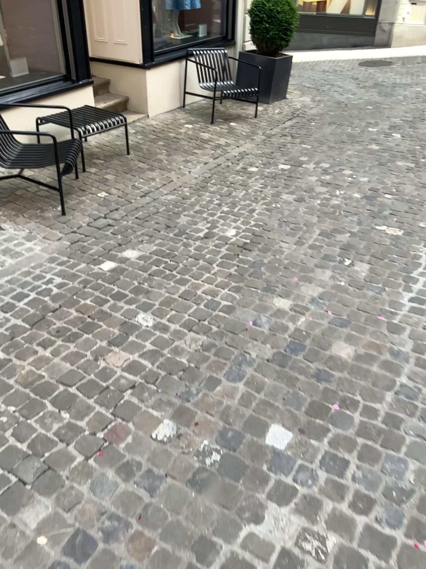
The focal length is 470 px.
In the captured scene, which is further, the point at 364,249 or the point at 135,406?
the point at 364,249

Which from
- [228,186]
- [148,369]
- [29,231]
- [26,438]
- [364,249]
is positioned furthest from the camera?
[228,186]

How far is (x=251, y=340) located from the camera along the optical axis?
231 cm

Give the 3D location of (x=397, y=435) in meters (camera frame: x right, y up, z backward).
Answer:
(0.70, -0.59, -1.79)

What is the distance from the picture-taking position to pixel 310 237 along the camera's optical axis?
326cm

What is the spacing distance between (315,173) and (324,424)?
3.03 meters

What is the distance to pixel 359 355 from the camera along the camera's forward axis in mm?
2195

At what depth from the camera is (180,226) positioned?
343cm

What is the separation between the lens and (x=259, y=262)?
2.97 meters

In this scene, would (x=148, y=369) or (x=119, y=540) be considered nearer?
(x=119, y=540)

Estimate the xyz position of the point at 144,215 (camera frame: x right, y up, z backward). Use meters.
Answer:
(-0.51, 0.47, -3.60)

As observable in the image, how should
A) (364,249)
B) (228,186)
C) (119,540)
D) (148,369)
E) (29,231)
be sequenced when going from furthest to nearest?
(228,186) > (29,231) > (364,249) > (148,369) > (119,540)

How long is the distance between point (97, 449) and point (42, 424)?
0.88 feet

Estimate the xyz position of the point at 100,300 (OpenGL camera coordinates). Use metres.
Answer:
(-0.62, -0.12, -2.62)

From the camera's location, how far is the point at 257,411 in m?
1.92

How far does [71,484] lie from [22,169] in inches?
123

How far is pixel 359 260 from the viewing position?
298 cm

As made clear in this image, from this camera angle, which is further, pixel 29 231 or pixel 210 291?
pixel 29 231

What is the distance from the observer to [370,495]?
158 centimetres

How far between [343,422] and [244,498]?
52 centimetres

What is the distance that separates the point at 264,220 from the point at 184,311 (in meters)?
1.28

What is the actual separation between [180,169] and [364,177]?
1698 mm

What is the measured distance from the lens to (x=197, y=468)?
1.69 meters
